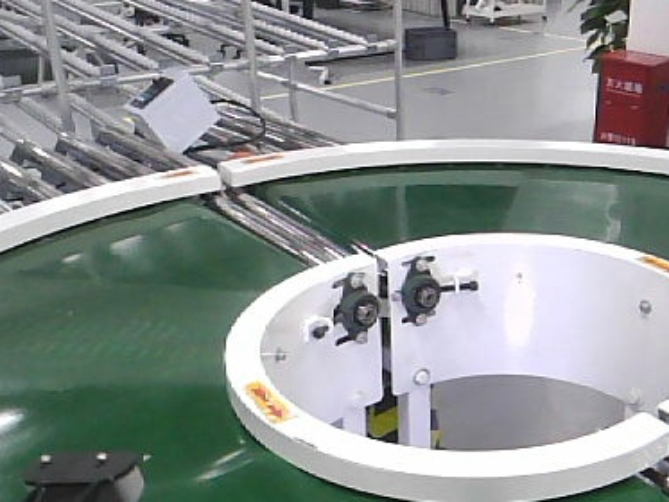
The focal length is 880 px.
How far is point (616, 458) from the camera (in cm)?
83.3
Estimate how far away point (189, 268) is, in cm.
133.8
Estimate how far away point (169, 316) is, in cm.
118.9
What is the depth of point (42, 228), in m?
1.435
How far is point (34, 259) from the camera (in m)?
1.413
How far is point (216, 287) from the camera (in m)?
1.277
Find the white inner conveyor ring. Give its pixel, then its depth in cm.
(463, 368), 140.5 cm
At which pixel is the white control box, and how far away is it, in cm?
(174, 113), 203.4 cm
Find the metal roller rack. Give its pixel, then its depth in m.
(54, 52), 2.273 m
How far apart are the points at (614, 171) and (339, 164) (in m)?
0.546
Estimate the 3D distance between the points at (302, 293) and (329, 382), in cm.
15.5
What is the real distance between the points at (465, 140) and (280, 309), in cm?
80.7
